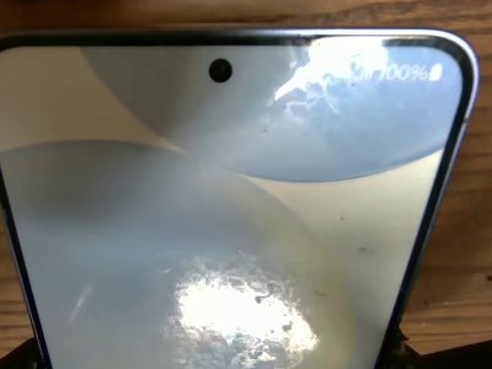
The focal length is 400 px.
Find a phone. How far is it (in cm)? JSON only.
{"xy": [222, 161], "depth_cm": 6.3}
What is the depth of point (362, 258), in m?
0.07
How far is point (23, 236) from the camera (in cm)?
6.9
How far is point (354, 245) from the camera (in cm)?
7.0
